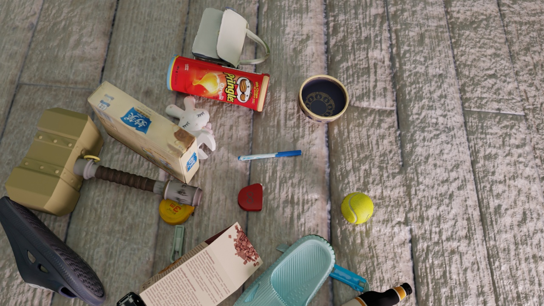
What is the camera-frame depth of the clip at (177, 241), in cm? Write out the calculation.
Opposite edges: (178, 224), (172, 262)
Physical span across the view ≈ 7.4 cm
Span in the image = √((178 - 172)² + (262 - 224)²) = 38 px
Focal length ≈ 390 px
Depth = focal length × physical span / span in the image = 390 × 7.4 / 38 = 75.9 cm
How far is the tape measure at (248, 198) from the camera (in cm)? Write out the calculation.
Opposite edges: (254, 183), (254, 211)
Physical span across the view ≈ 5.9 cm
Span in the image = 211 - 183 = 28 px
Depth = focal length × physical span / span in the image = 390 × 5.9 / 28 = 82.2 cm
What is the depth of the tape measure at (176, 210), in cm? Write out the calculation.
Opposite edges: (159, 203), (193, 213)
Physical span across the view ≈ 7.0 cm
Span in the image = √((193 - 159)² + (213 - 203)²) = 35 px
Depth = focal length × physical span / span in the image = 390 × 7.0 / 35 = 78.0 cm
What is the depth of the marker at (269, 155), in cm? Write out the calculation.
Opposite edges: (237, 158), (301, 152)
Physical span across the view ≈ 14.1 cm
Span in the image = √((301 - 237)² + (158 - 152)²) = 64 px
Depth = focal length × physical span / span in the image = 390 × 14.1 / 64 = 85.9 cm
